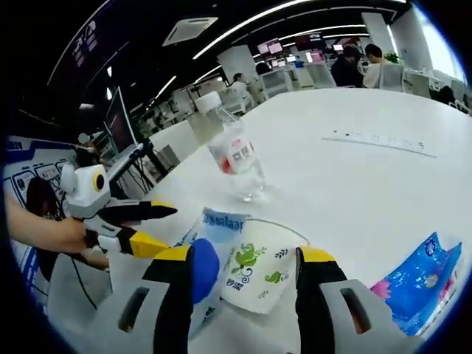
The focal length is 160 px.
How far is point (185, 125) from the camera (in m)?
1.825
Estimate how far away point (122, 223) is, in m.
0.199
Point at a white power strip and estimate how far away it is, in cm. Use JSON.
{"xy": [369, 139], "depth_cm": 24.4}
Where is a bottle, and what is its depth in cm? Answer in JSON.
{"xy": [231, 149], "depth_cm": 19.7}
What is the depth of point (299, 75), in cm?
408.7
